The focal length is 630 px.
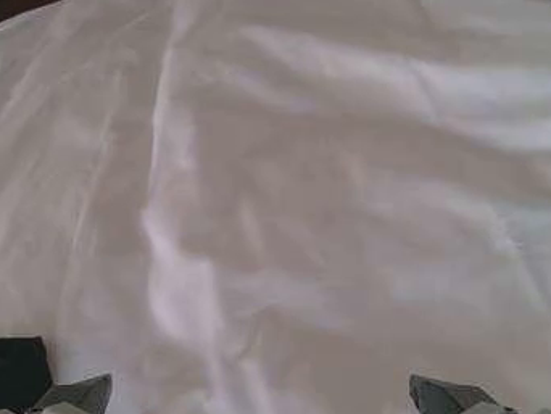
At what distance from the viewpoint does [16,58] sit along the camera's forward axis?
1105 mm

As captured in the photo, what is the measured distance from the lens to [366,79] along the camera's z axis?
535 mm

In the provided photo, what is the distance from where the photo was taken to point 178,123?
0.60 meters

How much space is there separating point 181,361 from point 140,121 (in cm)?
34.6

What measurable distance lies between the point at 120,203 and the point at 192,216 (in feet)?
0.34

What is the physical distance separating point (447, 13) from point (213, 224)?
279 mm

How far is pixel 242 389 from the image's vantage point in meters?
0.35

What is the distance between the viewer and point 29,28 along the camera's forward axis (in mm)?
1259

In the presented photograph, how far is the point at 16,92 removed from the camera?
3.114 feet

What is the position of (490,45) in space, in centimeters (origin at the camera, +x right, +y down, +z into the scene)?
(16.0, -12.0, 49.1)

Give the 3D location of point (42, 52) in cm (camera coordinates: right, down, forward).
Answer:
(-39.5, -26.2, 105.7)

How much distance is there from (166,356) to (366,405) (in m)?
0.15

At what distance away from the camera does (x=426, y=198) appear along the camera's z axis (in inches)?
16.03

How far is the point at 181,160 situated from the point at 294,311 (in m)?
0.22

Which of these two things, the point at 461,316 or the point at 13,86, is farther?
the point at 13,86

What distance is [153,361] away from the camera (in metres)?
0.41

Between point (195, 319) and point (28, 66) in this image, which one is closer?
point (195, 319)

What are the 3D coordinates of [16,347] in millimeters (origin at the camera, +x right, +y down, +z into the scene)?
(-192, 104, 450)

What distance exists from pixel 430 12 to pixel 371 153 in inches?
7.43

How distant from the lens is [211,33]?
73.7 centimetres

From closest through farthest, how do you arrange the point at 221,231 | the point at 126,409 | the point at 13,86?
the point at 126,409, the point at 221,231, the point at 13,86

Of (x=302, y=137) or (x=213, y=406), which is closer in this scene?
(x=213, y=406)

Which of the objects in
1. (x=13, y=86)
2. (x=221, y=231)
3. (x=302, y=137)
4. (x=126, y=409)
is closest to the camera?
(x=126, y=409)
